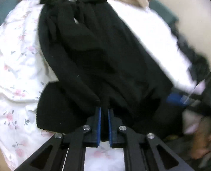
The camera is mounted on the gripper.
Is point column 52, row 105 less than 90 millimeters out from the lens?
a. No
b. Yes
a.

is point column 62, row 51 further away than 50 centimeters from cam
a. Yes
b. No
b.

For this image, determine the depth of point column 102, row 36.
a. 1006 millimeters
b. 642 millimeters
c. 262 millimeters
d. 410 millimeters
c.

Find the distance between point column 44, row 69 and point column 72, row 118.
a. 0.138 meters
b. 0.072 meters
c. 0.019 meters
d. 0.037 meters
a.

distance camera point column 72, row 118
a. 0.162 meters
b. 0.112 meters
a.

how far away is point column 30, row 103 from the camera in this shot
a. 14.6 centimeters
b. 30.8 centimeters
a.

